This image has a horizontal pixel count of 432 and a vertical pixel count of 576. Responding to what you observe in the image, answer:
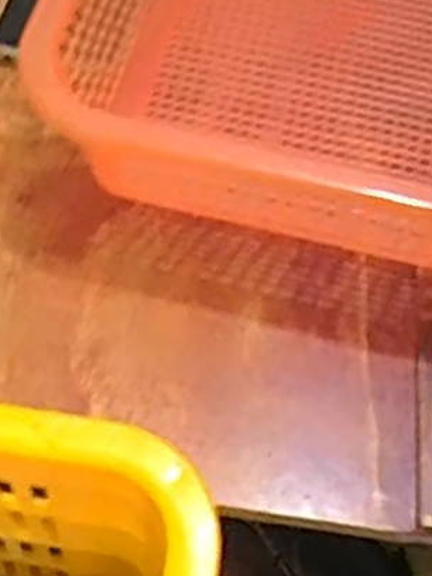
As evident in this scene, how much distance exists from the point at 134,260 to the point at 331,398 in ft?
0.374

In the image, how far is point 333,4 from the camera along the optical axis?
554mm

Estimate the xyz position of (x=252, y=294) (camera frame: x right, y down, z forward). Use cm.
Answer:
(1.7, 0.3, 45.5)

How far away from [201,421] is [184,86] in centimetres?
18.9

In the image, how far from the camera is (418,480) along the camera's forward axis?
16.51 inches

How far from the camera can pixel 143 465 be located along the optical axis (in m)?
0.340

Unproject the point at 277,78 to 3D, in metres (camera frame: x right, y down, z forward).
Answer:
(0.033, -0.116, 0.515)

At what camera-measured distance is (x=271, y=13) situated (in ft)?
1.783

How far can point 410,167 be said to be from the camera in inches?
19.40

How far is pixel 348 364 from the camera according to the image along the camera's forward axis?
0.441 meters

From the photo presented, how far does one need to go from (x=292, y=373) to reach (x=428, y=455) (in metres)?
0.068

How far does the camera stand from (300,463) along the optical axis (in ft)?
1.375

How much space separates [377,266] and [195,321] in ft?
0.310

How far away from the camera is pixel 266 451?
420 millimetres

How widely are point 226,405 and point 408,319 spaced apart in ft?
0.327

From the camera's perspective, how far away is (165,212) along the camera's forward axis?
0.466 m

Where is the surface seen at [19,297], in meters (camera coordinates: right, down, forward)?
(-0.094, 0.004, 0.440)
